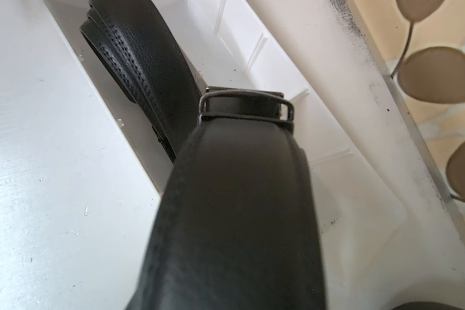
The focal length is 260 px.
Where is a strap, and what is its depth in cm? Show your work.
Pixel: (126, 31)
Opposite edges: (120, 87), (178, 45)
Span in pixels = sqrt((178 - 120)**2 + (87 - 45)**2) = 72 px
Physical span ~ 5.0 cm
Distance = focal length * physical span / span in pixels = 260 * 5.0 / 72 = 18.1 cm
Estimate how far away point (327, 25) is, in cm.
36.1
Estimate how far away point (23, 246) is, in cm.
23.5
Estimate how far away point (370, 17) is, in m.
0.36
